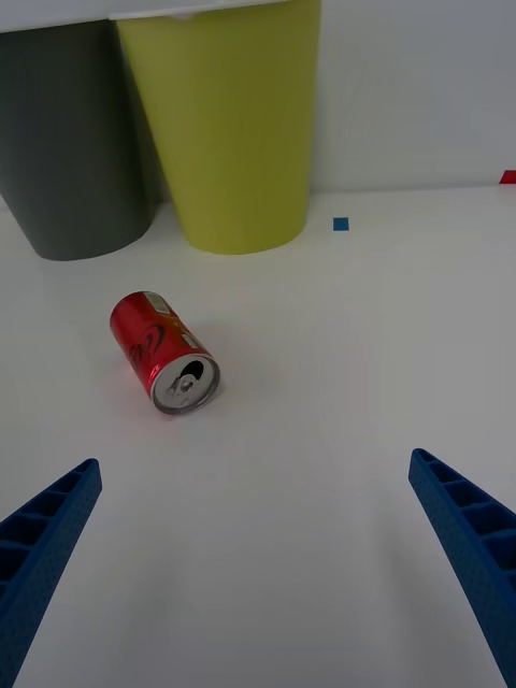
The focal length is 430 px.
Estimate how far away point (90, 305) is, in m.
0.433
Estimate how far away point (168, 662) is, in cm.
19.3
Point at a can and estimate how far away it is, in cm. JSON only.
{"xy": [174, 369], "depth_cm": 28.5}
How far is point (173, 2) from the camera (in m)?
0.483
